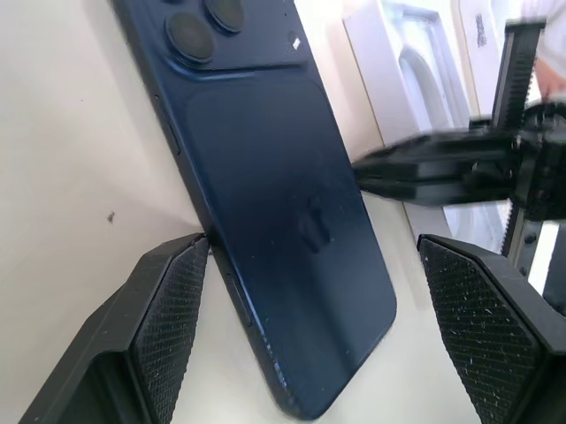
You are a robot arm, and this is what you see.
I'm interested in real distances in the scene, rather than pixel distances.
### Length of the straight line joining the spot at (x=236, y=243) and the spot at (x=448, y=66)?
230 millimeters

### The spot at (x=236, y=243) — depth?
99 millimeters

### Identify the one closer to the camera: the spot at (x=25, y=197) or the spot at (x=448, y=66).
the spot at (x=25, y=197)

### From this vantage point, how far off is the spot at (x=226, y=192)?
99 millimeters

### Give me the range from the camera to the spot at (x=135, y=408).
61 millimeters

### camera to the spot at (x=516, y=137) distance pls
143 millimeters

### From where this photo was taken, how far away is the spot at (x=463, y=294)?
78 millimeters

